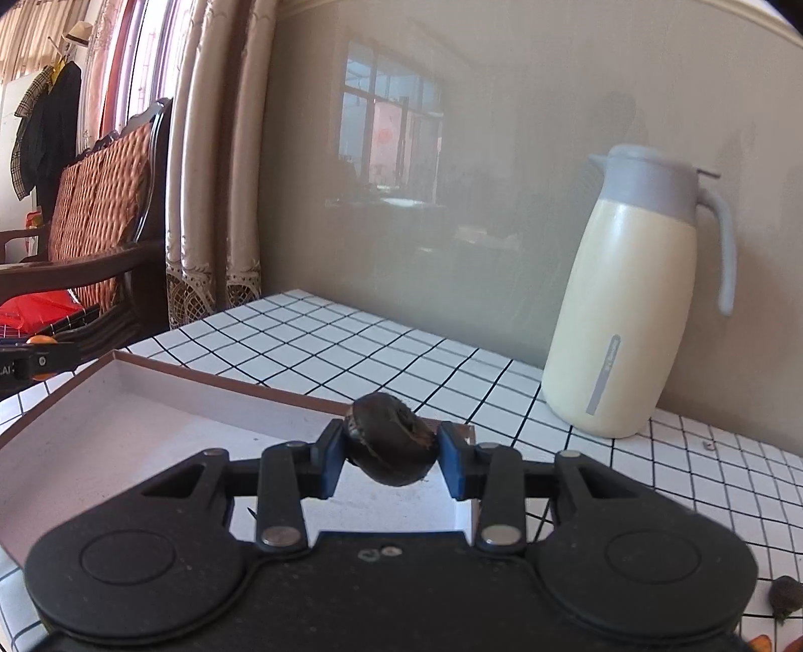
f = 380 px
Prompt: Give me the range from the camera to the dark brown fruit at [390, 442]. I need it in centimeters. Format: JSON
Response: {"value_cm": 12.6}

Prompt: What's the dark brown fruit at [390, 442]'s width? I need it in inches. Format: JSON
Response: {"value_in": 1.4}

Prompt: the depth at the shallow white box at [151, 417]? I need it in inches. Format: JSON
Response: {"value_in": 11.0}

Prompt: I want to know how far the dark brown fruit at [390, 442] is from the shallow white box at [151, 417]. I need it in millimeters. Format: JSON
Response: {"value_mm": 267}

